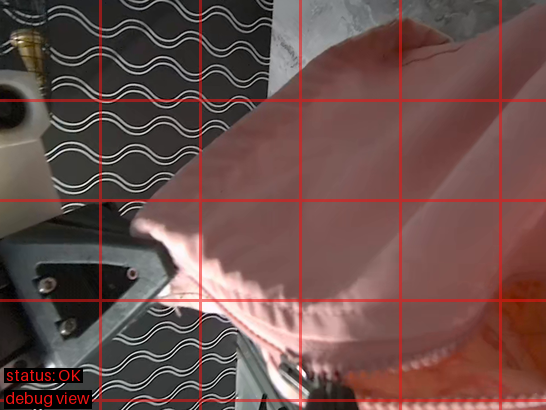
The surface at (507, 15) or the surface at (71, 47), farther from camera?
The surface at (71, 47)
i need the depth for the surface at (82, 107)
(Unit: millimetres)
566 mm
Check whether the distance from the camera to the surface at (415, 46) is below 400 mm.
Yes
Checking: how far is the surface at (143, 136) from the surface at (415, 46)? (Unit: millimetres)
453 mm
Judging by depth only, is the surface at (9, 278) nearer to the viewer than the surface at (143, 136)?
Yes
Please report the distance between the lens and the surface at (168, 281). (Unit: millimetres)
176 mm
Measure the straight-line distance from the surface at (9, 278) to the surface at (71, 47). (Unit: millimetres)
438 mm
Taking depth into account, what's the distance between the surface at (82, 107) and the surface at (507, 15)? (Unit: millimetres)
535 mm
